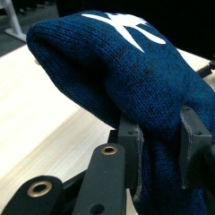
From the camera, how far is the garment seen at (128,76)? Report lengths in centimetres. It's about 8.5 centimetres away.
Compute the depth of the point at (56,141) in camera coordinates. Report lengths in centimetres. The point at (56,141) sits about 32.9 centimetres away.
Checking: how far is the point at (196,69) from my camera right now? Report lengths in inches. 18.4 inches.
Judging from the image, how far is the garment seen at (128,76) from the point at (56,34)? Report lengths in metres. Around 0.036 metres, point to point.
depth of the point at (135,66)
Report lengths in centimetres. I'd say 8.5 centimetres.
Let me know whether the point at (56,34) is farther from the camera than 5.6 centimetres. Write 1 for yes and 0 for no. 1
